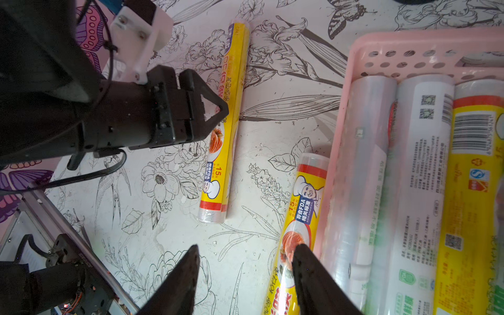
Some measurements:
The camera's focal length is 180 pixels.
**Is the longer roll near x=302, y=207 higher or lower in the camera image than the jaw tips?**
higher

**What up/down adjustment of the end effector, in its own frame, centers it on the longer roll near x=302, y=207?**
0.055 metres down

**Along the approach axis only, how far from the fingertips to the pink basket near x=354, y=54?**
0.137 metres

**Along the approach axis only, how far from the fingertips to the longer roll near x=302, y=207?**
0.097 metres

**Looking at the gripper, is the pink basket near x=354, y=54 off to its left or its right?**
right

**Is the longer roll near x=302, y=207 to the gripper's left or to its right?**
right

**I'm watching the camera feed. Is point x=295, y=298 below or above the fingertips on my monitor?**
below

